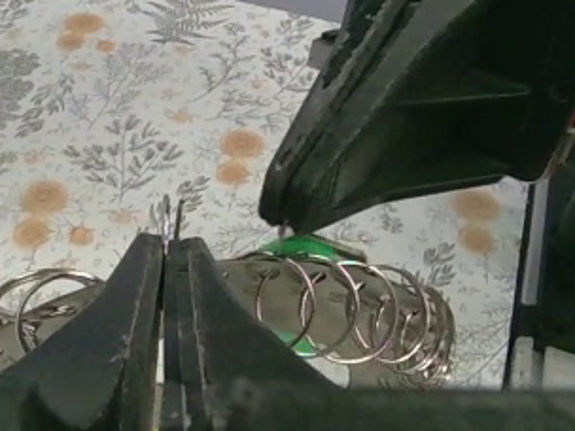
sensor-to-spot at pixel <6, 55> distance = 724 mm.
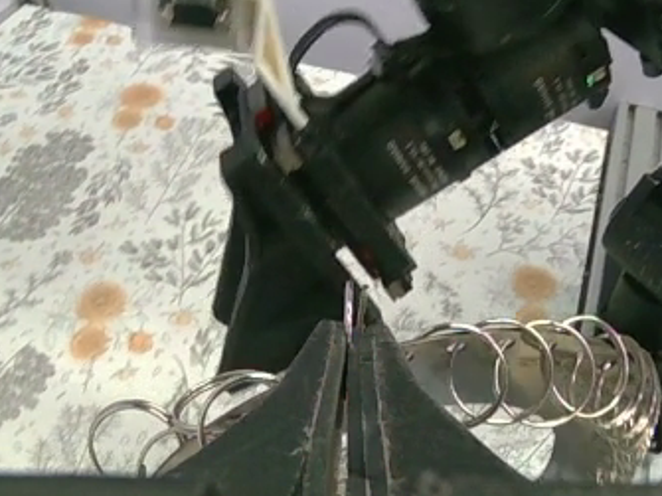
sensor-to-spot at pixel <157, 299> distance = 628 mm.
